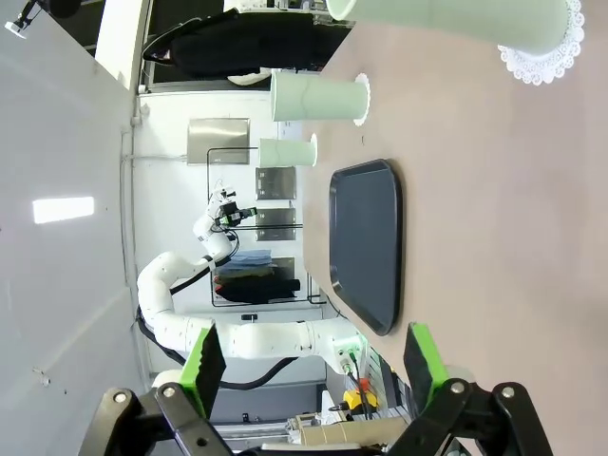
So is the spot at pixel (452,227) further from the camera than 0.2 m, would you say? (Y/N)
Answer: Y
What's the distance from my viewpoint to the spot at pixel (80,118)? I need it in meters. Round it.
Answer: about 2.54 m
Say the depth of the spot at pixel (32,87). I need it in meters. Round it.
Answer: about 1.70 m
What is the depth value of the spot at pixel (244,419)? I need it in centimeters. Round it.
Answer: about 484 cm
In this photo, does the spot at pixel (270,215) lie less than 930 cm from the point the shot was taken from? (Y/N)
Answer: Y
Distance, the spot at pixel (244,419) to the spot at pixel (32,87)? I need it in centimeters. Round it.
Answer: about 509 cm
